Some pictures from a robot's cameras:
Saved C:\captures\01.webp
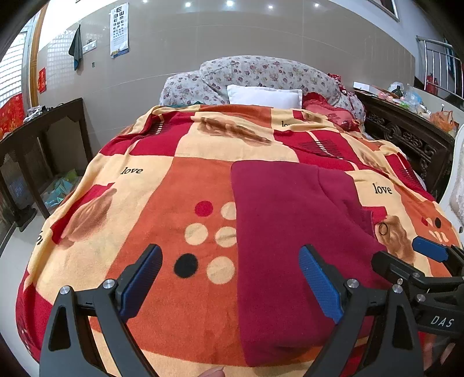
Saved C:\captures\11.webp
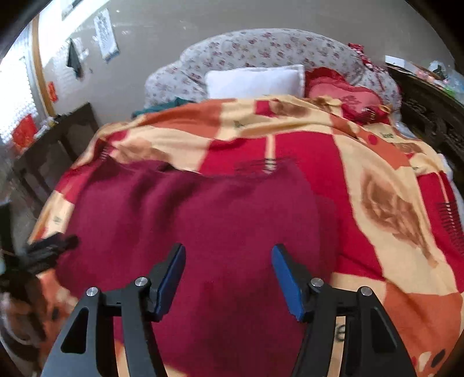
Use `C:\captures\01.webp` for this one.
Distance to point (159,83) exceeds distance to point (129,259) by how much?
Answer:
0.864 m
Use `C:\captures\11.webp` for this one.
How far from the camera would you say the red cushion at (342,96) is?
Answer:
0.498 m
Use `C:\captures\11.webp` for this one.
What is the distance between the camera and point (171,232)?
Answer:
0.178 m
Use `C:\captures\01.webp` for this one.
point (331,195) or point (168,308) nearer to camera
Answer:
point (168,308)
